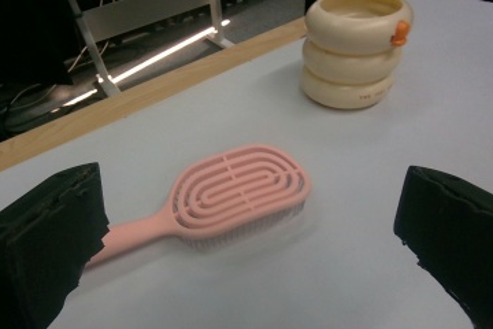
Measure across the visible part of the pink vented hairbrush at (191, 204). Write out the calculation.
True span ≈ 6.1 cm
Edges: (180, 176), (208, 246)
Apparent span = √((208 - 180)² + (246 - 176)²) = 75 px
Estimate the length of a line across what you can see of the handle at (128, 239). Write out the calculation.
True span ≈ 2.0 cm
Edges: (122, 224), (132, 248)
Apparent span = √((132 - 122)² + (248 - 224)²) = 26 px
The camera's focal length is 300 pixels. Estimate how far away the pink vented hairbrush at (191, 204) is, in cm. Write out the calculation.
Depth = focal length × true span / apparent span = 300 × 6.1 / 75 = 24.4 cm
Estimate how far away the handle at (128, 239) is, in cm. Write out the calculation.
Depth = focal length × true span / apparent span = 300 × 2.0 / 26 = 23.1 cm
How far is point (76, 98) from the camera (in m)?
1.598
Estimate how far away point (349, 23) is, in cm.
27.1
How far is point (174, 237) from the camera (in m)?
0.244
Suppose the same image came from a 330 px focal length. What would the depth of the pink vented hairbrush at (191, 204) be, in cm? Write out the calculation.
Depth = focal length × true span / apparent span = 330 × 6.1 / 75 = 26.8 cm
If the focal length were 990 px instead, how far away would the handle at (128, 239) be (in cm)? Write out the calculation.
Depth = focal length × true span / apparent span = 990 × 2.0 / 26 = 76.2 cm
